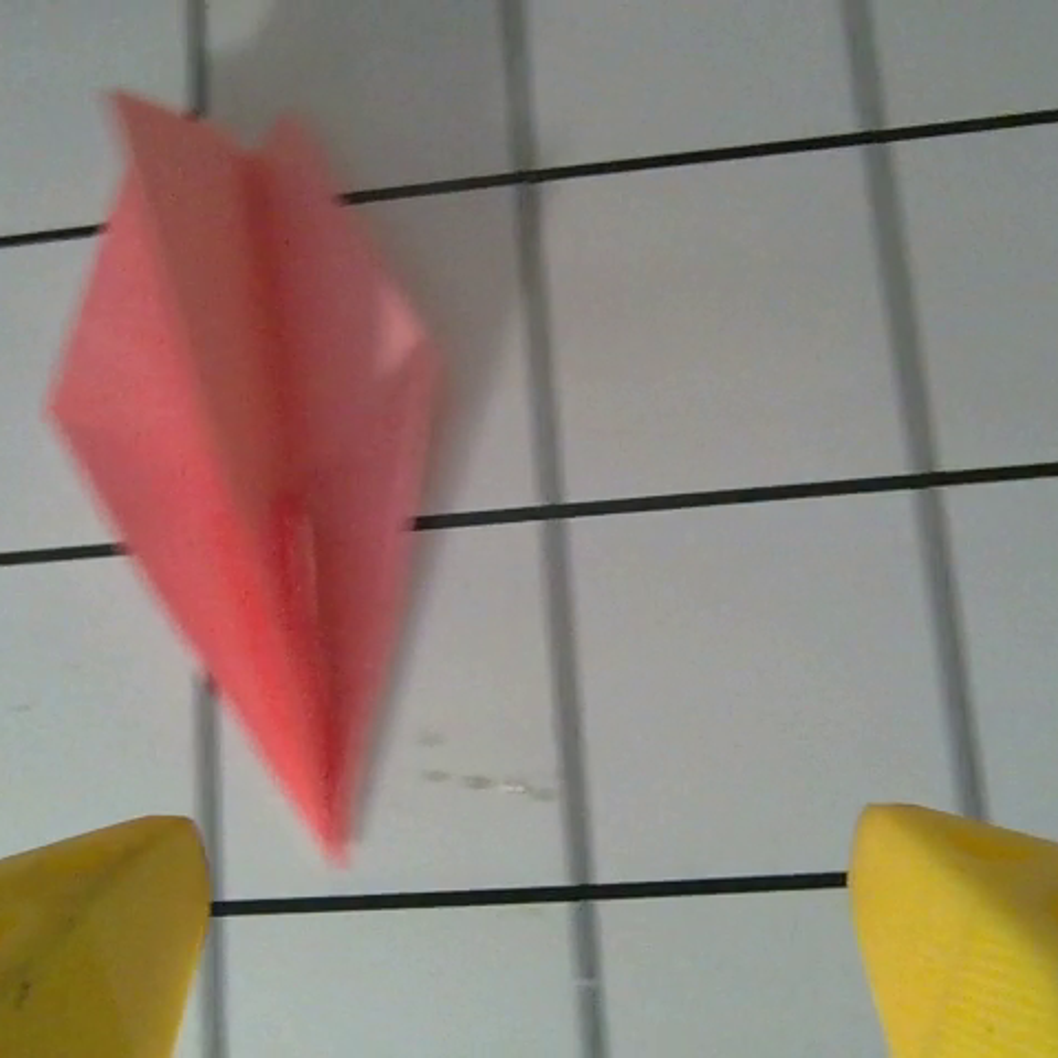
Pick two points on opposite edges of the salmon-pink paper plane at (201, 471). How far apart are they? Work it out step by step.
Real span ≈ 10.0 cm
Edge pixels: (76, 452), (415, 505)
Apparent span = √((415 − 76)² + (505 − 452)²) = 343 px
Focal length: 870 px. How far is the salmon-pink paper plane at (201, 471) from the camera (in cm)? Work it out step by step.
Distance from the camera = focal length × real span / apparent span = 870 × 10.0 / 343 = 25.4 cm
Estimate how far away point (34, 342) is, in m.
0.262
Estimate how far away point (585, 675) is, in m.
0.233
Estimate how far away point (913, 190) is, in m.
0.243
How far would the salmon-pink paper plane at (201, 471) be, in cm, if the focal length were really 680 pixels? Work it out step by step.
Distance from the camera = focal length × real span / apparent span = 680 × 10.0 / 343 = 19.8 cm
